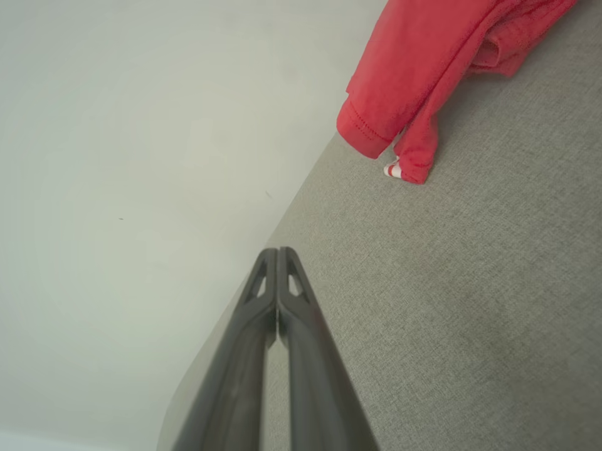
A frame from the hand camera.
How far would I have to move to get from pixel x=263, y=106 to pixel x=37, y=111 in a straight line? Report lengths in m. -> Close to 0.375m.
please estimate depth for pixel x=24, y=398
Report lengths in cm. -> Estimated at 73.8cm.
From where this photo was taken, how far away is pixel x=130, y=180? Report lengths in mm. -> 576mm from the camera.
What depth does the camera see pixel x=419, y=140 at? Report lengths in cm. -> Looks like 23.8cm.
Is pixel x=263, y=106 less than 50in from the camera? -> Yes
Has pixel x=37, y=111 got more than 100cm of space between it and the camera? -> No
